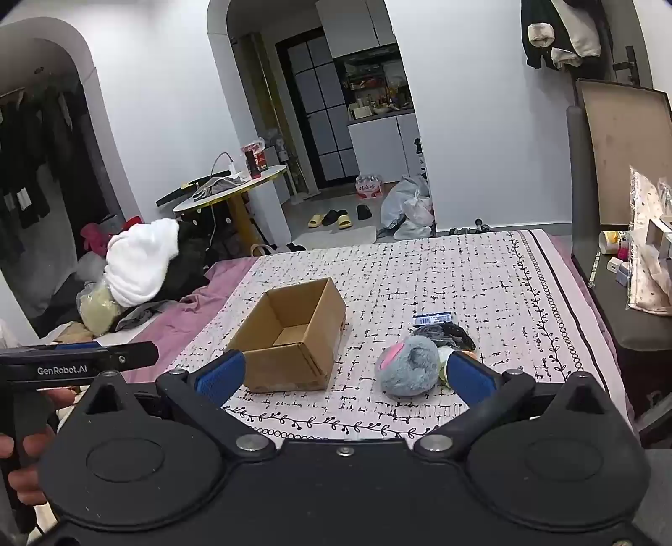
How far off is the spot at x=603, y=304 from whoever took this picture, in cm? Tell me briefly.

The spot at x=603, y=304 has a depth from the camera of 47.0 centimetres.

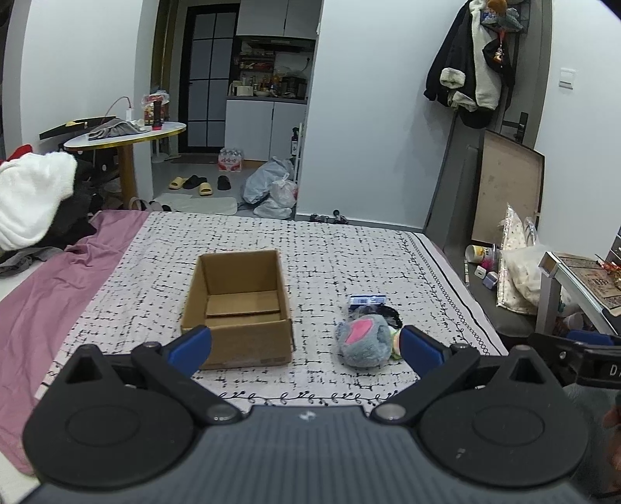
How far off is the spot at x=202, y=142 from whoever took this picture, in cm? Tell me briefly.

The spot at x=202, y=142 has a depth from the camera of 318.0 centimetres.

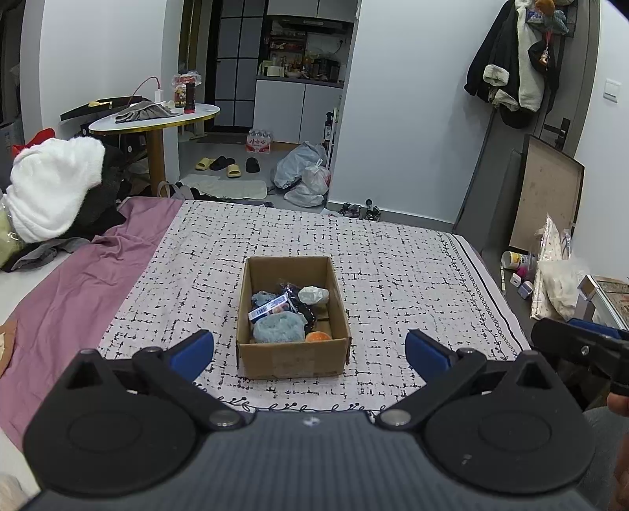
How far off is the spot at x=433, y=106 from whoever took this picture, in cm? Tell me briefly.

The spot at x=433, y=106 has a depth from the camera of 141.8 centimetres.

